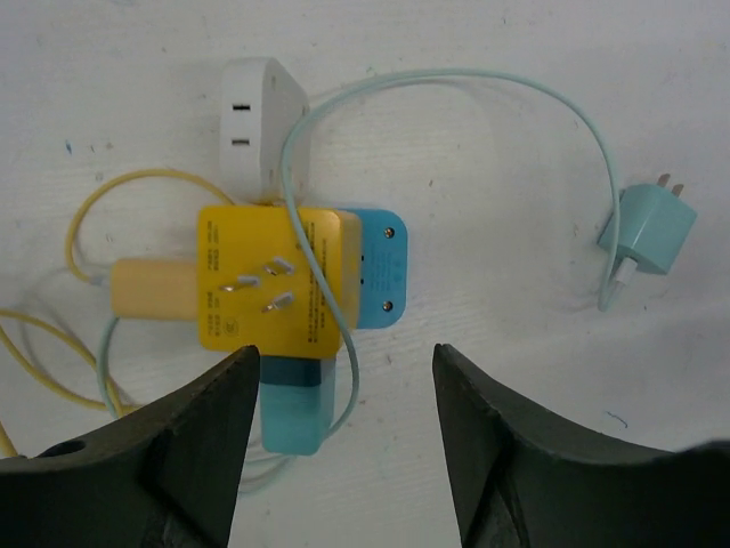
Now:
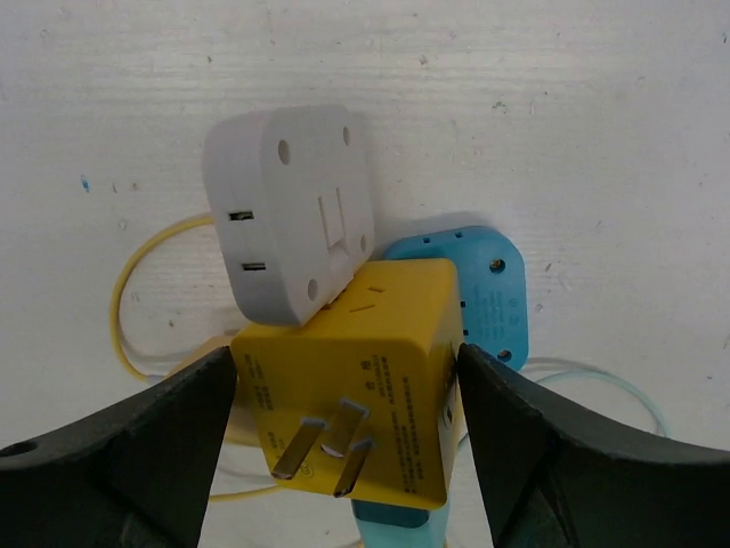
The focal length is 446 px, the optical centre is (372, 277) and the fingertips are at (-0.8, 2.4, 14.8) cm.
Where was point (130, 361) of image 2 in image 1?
[76, 263]
